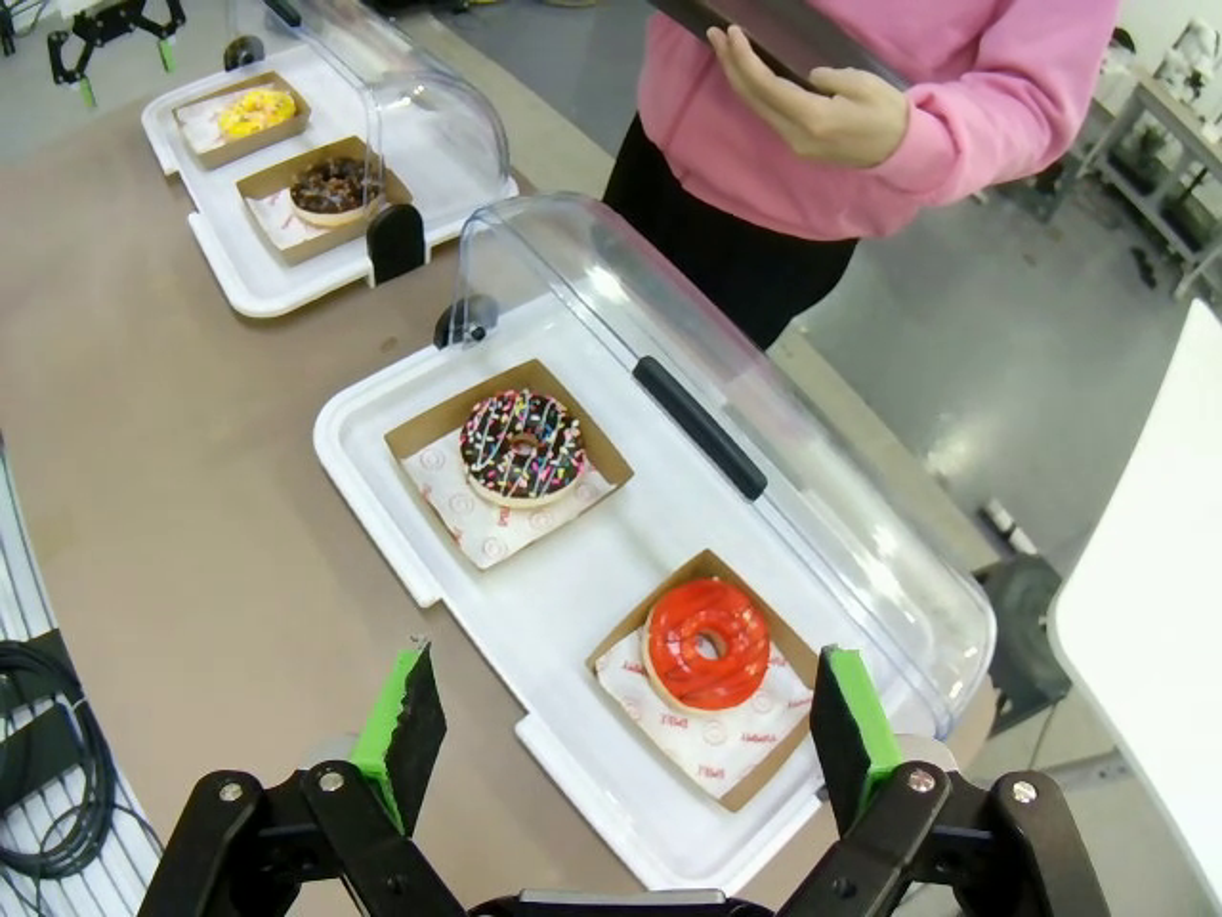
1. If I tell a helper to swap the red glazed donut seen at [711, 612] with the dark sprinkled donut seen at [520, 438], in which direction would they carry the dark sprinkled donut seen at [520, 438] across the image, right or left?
right
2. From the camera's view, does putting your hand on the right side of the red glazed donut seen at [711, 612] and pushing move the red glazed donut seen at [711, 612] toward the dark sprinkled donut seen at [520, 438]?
yes
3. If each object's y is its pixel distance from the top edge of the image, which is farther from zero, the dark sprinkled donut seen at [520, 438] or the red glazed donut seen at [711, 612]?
the red glazed donut
